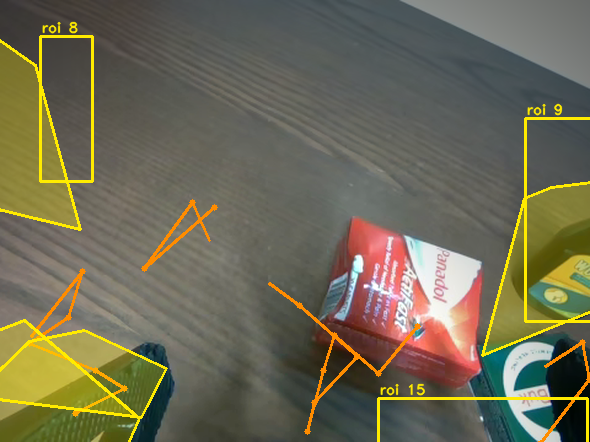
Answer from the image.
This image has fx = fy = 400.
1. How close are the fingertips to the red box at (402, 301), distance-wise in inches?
4.7 inches
